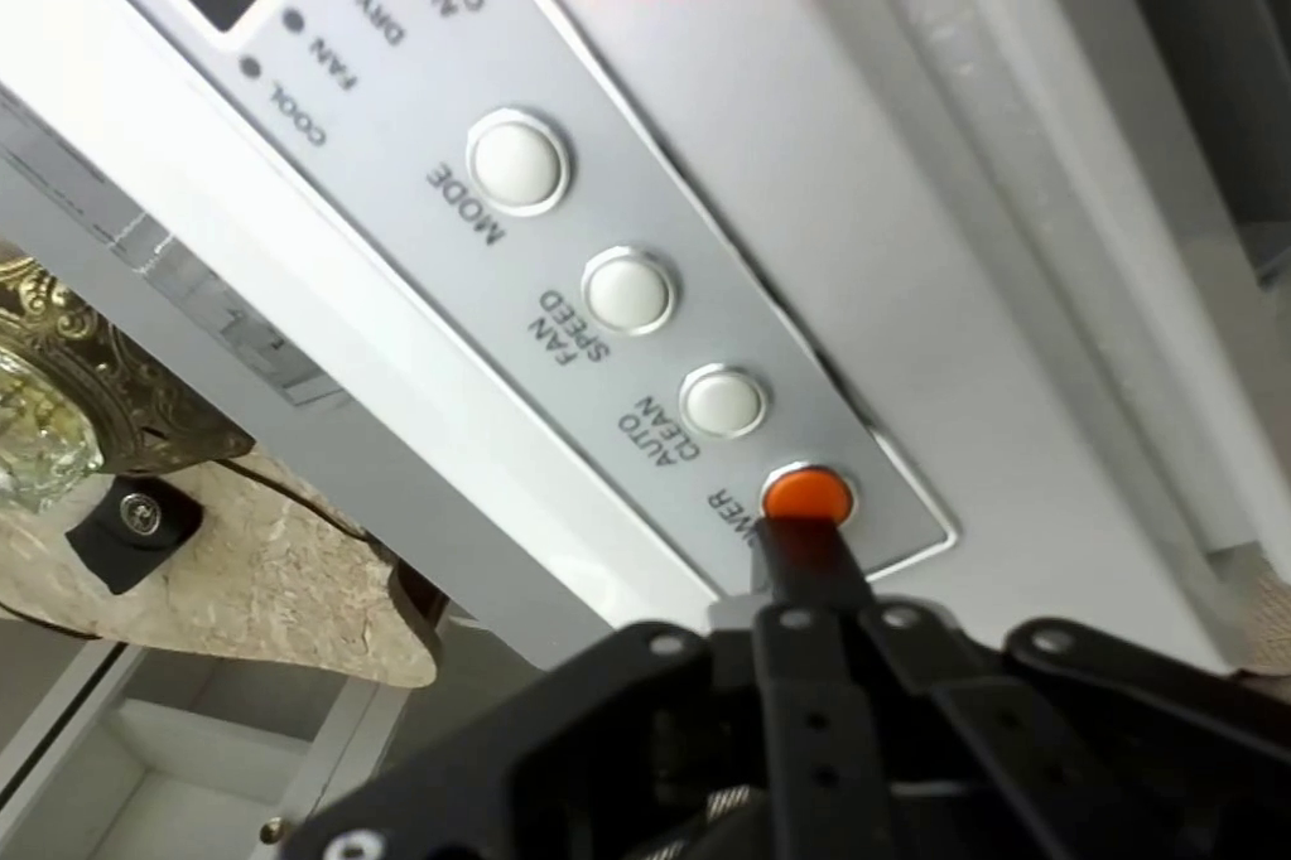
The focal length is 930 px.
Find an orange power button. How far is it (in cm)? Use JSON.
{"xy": [807, 492], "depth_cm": 16.7}
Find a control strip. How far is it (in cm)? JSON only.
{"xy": [573, 228], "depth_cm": 14.2}
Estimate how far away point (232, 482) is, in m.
0.695
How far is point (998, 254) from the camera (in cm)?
14.1
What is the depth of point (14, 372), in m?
0.549
